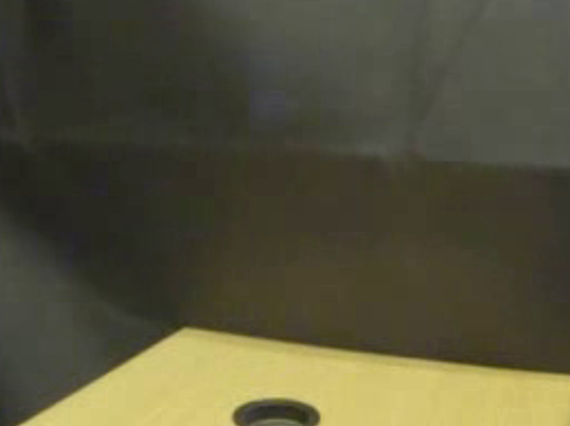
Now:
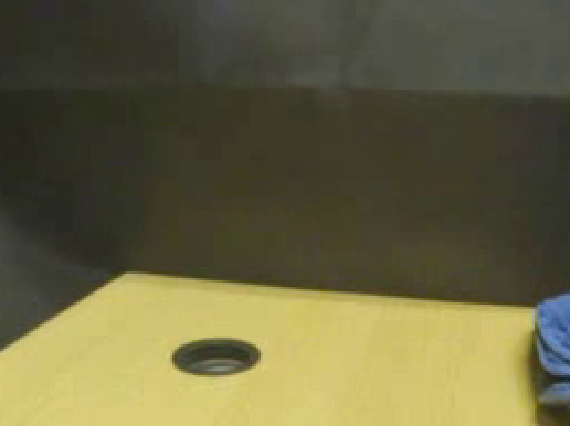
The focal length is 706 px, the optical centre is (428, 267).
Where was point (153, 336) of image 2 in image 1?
[214, 394]
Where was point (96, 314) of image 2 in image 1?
[156, 369]
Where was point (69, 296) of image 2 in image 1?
[130, 350]
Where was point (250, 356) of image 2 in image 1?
[310, 417]
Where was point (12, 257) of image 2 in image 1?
[72, 307]
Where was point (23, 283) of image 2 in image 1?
[83, 334]
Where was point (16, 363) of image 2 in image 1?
[77, 413]
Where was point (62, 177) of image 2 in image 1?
[126, 230]
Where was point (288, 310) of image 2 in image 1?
[348, 373]
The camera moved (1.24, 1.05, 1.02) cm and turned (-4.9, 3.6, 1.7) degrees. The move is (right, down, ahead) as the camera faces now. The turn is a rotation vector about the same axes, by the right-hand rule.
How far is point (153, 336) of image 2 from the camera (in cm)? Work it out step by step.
In image 1: (214, 394)
Lens distortion: too large to triangulate
Estimated depth ≈ 46.5 cm
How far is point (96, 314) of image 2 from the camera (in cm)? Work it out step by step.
In image 1: (156, 369)
Lens distortion: too large to triangulate
Estimated depth ≈ 49.0 cm
